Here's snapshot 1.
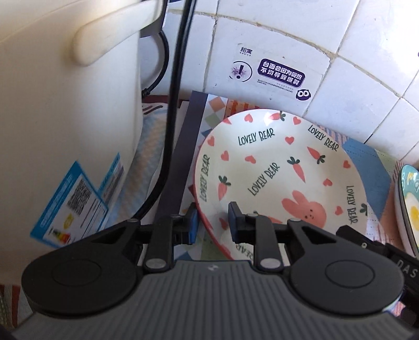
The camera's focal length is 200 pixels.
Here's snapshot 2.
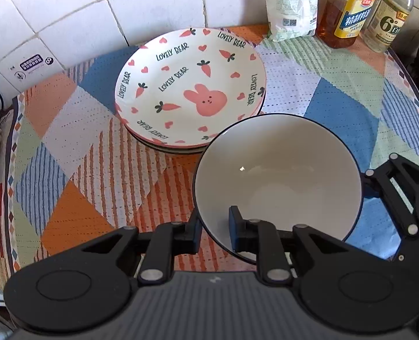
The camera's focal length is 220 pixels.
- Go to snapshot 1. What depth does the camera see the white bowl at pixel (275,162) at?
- approx. 217 millimeters
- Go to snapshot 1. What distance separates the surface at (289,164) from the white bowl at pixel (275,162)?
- approx. 20 millimeters
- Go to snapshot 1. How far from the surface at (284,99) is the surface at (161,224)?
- approx. 236 millimeters
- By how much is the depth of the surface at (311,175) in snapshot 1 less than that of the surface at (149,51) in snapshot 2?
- 61 millimeters
